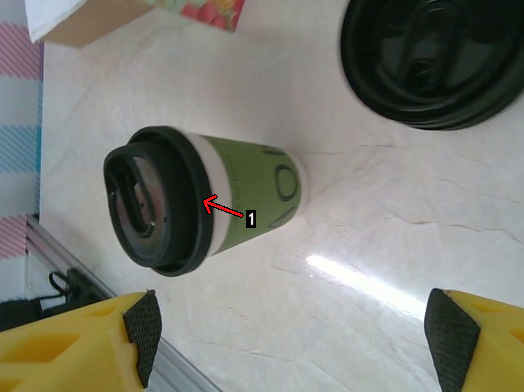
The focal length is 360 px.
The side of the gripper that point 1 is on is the left.
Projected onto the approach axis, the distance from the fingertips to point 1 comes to 93 millimeters.
